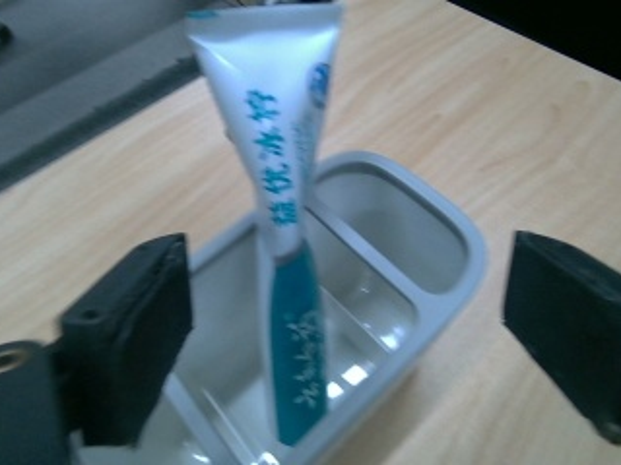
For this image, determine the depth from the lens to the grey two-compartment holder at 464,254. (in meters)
0.153 m

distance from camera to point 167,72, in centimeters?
134.2 cm

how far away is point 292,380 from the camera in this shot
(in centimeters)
16.1 cm

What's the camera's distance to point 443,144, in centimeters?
32.5 cm

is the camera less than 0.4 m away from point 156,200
yes

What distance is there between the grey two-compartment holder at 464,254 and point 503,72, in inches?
11.1 in

